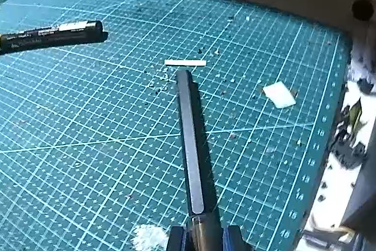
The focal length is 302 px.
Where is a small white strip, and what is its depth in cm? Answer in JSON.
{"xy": [185, 62], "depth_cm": 18.6}
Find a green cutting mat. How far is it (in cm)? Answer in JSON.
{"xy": [34, 163], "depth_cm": 15.7}
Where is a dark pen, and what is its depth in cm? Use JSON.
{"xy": [195, 148], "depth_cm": 14.7}
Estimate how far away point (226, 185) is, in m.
0.145
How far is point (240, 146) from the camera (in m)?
0.155
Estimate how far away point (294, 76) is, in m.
0.177
